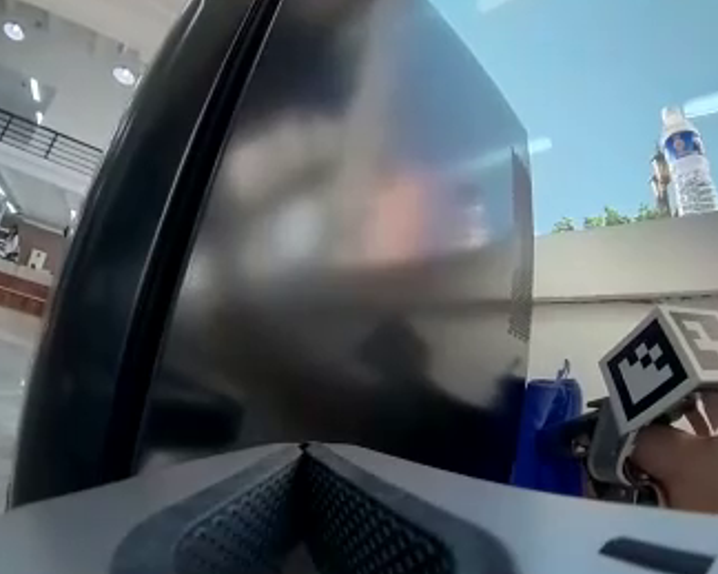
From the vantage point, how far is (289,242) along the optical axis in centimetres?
13.9

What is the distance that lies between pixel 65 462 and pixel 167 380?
0.044 m

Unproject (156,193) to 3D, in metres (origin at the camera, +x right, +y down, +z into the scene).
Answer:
(-0.070, -0.033, 0.100)

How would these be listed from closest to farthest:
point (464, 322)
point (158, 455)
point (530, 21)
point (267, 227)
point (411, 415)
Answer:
point (158, 455)
point (267, 227)
point (411, 415)
point (464, 322)
point (530, 21)

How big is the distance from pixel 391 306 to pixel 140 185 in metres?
0.135

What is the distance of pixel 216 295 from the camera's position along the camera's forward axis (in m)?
0.114

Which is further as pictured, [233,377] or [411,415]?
[411,415]

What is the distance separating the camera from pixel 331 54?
0.163 metres

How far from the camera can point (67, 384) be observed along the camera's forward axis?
78 millimetres

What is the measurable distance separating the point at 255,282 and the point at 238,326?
0.019 meters

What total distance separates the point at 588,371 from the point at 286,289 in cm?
44.5

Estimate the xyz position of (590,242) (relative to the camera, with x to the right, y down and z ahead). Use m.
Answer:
(0.318, -0.059, 0.423)

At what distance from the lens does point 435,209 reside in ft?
0.725

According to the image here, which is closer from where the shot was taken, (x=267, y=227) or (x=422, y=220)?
(x=267, y=227)

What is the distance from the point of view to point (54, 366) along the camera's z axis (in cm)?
7.6

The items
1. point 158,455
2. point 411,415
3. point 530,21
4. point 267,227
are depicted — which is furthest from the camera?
point 530,21

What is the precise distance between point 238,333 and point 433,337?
0.113m

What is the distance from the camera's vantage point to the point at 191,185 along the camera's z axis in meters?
0.109

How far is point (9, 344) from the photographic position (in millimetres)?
593

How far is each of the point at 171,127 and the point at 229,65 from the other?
0.043 metres

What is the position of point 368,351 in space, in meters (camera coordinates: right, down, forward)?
(0.005, 0.033, 0.169)

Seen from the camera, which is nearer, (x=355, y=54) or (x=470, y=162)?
(x=355, y=54)

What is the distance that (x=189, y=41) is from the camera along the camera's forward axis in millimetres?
108
